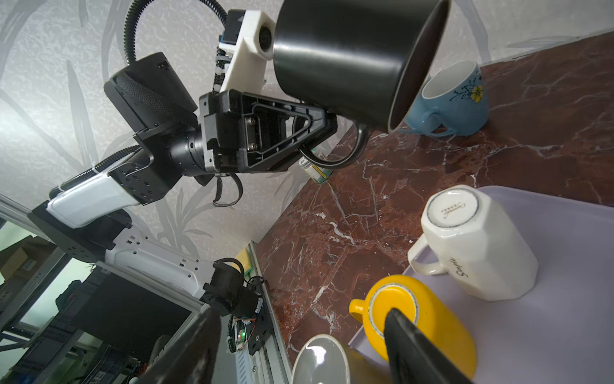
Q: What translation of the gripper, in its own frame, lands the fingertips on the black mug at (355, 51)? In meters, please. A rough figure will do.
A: right 0.04 meters, then up 0.10 meters, then forward 0.09 meters
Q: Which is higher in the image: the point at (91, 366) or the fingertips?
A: the fingertips
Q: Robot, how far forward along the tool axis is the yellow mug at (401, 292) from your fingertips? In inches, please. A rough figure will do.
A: 3 inches
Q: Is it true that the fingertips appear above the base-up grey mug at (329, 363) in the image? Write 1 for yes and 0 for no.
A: 1
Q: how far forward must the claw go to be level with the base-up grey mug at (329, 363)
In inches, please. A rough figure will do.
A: 2 inches
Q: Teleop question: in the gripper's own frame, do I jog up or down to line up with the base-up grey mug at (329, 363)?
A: down
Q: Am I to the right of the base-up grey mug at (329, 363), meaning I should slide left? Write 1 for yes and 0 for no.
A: 0
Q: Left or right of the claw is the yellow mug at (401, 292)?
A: right
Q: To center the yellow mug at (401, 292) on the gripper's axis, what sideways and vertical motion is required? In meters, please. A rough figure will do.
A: right 0.10 meters, then down 0.09 meters
